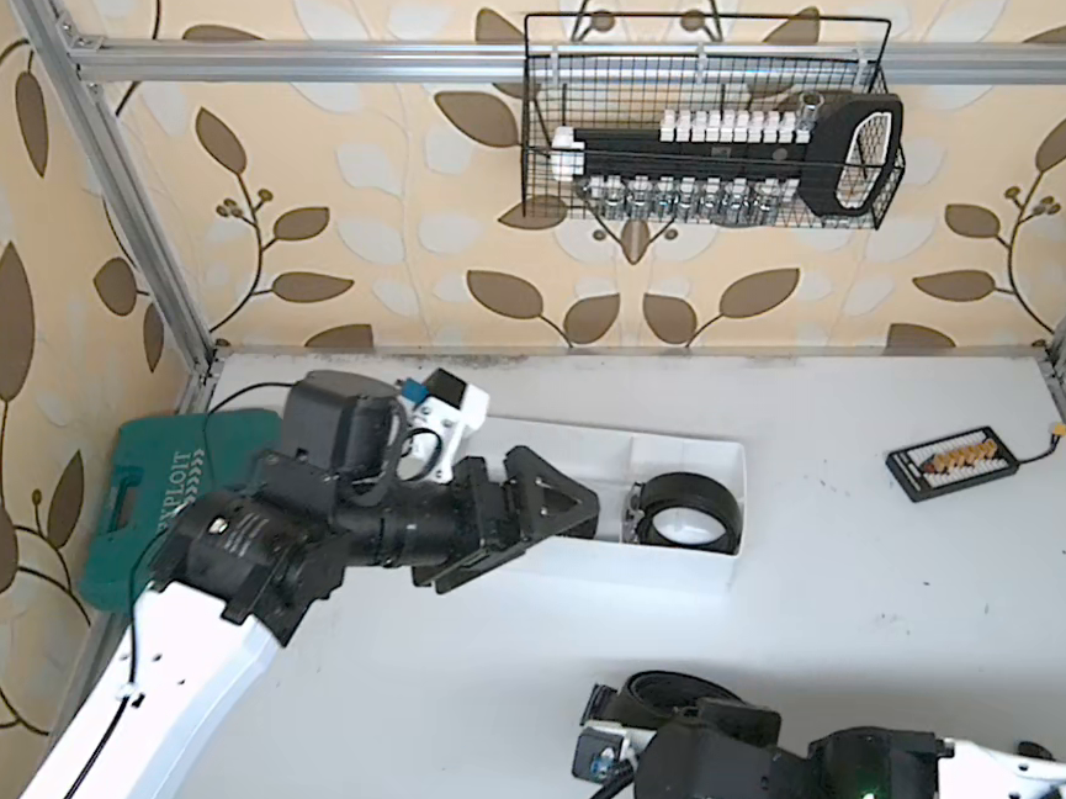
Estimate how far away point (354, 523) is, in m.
0.557
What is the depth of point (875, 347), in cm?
126.3
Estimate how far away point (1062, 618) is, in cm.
99.3
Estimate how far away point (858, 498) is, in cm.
108.5
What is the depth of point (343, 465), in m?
0.534
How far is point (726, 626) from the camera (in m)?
0.974
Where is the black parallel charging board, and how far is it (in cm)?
(960, 461), 109.1 cm
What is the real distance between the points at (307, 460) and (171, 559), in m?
0.090
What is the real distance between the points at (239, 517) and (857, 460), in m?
0.823
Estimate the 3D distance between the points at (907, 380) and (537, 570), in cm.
62.6
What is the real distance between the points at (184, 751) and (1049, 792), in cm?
43.8
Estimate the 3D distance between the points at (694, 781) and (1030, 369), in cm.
94.1
